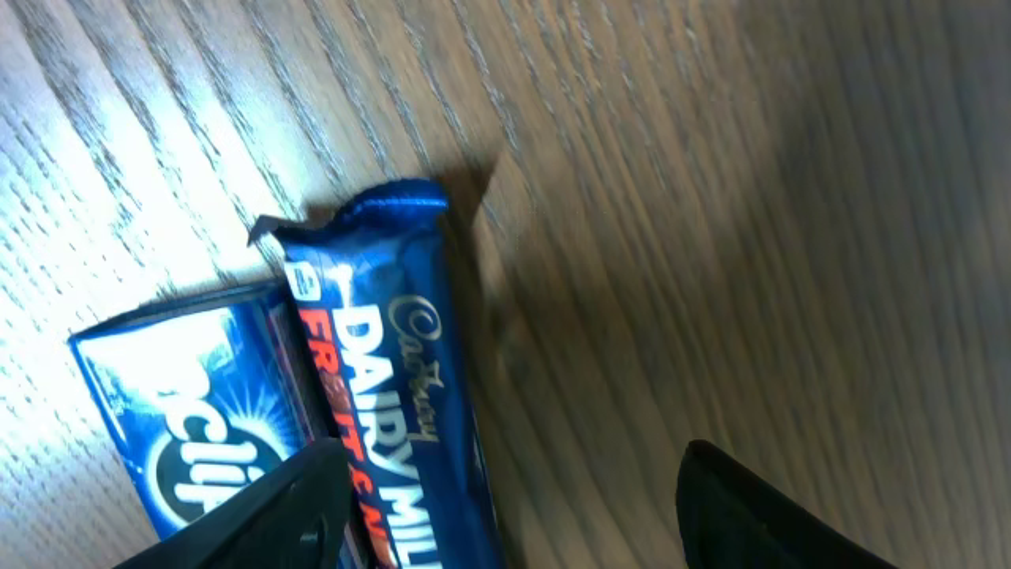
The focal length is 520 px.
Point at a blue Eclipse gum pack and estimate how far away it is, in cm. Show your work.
Pixel: (195, 364)
Edges: (114, 438), (304, 356)
Span in the image = √((304 − 114)² + (438 − 356)²) = 207 px
Real span ≈ 4.0 cm
Depth = focal length × real span ÷ span in the image = 520 × 4.0 ÷ 207 = 10.0 cm
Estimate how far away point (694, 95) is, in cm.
11.4
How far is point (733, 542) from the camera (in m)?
0.072
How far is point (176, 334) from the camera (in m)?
0.099
